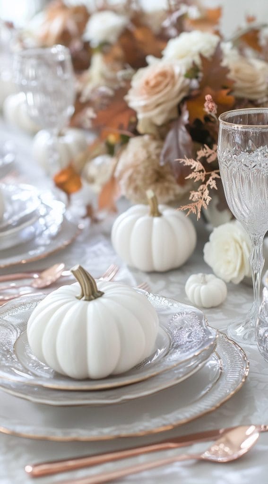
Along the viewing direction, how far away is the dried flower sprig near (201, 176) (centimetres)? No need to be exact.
93 centimetres
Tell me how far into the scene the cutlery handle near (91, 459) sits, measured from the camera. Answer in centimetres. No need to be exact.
74 centimetres
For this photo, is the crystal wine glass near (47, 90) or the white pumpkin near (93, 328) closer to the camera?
the white pumpkin
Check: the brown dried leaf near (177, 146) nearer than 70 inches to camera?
yes
